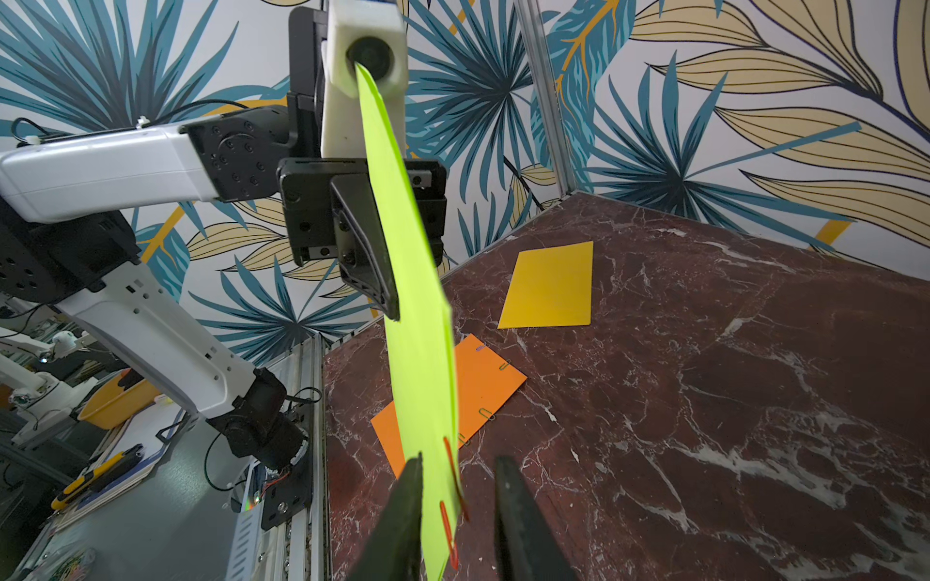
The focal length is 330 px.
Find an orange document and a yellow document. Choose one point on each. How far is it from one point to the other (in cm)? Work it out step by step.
Orange document: at (488, 378), depth ≈ 48.5 cm
Yellow document: at (550, 283), depth ≈ 59.2 cm
Difference across the image ≈ 18.0 cm
Depth difference = 59.2 - 48.5 = 10.7 cm
Total distance = √(difference across the image² + depth difference²) = √(18.0² + 10.7²) = 20.9 cm
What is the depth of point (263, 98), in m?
0.59
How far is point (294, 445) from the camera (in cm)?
49.6
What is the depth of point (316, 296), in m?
0.76
